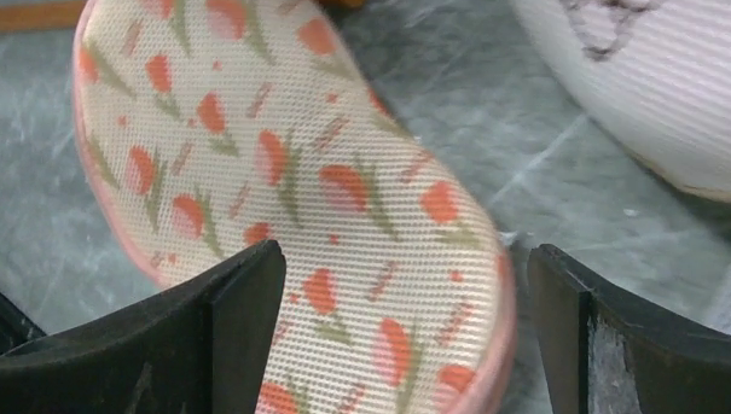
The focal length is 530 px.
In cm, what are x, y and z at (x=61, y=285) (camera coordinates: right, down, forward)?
(-22.8, 5.9, 42.3)

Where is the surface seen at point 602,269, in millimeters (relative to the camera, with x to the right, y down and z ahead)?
(112, 30, 237)

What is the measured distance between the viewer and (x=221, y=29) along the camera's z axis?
29.1 cm

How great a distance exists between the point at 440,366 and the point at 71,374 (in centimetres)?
17.0

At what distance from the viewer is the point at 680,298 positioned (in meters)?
0.22

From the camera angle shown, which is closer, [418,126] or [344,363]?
[344,363]

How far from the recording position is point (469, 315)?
21.4 centimetres

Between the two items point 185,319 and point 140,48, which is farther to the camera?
point 140,48

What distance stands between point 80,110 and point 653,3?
1.053 feet

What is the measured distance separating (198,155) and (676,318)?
27.2 cm

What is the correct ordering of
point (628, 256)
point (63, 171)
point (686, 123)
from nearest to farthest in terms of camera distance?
1. point (686, 123)
2. point (628, 256)
3. point (63, 171)

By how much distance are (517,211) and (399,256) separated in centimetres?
6.6

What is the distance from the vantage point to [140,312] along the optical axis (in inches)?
3.91

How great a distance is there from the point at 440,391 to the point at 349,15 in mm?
224

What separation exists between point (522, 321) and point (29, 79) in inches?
17.72

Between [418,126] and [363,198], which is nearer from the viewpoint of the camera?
[363,198]

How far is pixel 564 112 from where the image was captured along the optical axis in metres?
0.25

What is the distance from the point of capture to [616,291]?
0.317 feet

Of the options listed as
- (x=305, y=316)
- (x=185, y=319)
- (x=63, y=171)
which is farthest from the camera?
(x=63, y=171)

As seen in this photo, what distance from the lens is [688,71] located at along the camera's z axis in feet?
0.51

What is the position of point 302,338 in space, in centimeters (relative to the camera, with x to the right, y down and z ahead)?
(-3.0, 6.4, 26.4)

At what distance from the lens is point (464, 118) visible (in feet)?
0.91

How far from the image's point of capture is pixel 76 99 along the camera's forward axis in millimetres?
336
